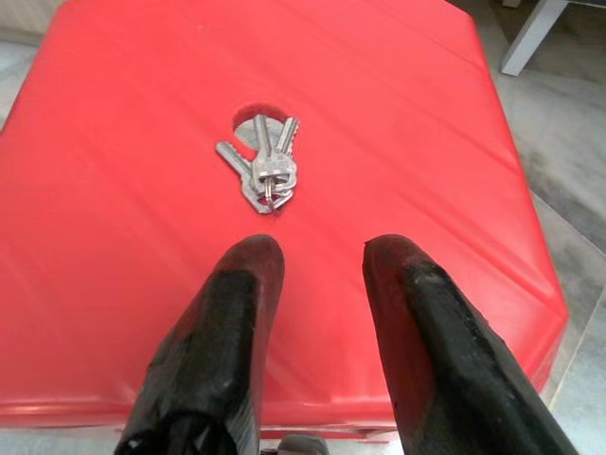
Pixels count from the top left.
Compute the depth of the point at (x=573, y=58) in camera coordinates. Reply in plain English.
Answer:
Approximately 34.1 in.
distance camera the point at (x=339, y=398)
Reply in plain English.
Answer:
It's 5.2 in away.
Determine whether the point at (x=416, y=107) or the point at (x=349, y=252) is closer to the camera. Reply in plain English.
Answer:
the point at (x=349, y=252)
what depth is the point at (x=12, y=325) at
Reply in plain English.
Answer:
I'd say 5.4 in.
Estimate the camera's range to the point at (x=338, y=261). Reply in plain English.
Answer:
6.2 in.
